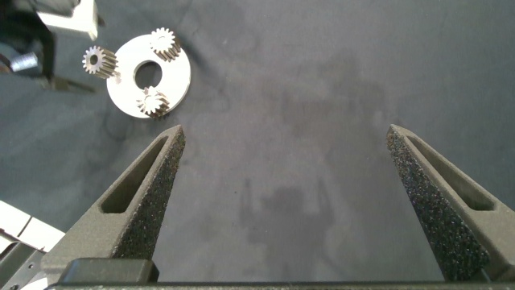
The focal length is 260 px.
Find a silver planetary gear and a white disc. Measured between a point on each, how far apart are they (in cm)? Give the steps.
Silver planetary gear: at (153, 104), depth ≈ 39.2 cm
White disc: at (134, 53), depth ≈ 41.7 cm
Difference in the image plane ≈ 9.5 cm
Depth difference = 41.7 - 39.2 = 2.5 cm
Straight-line distance = √(difference in the image plane² + depth difference²) = √(9.5² + 2.5²) = 9.8 cm
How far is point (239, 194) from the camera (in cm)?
38.4
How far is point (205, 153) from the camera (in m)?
0.40
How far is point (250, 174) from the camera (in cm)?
38.7
